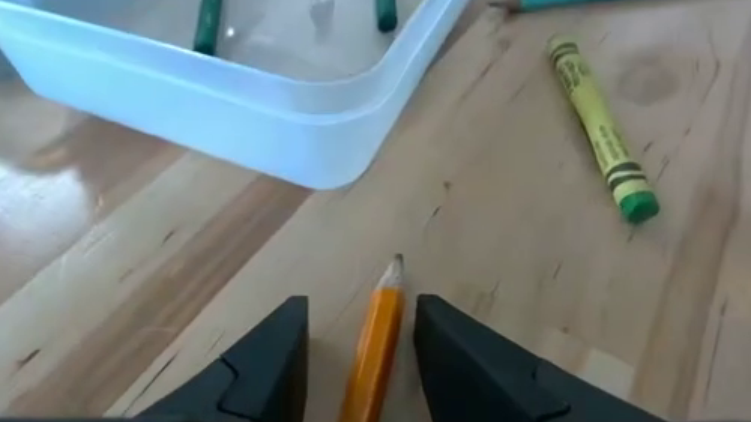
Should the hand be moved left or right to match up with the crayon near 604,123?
right
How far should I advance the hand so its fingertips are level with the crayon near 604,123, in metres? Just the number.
0.043
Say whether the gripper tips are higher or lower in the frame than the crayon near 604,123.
lower
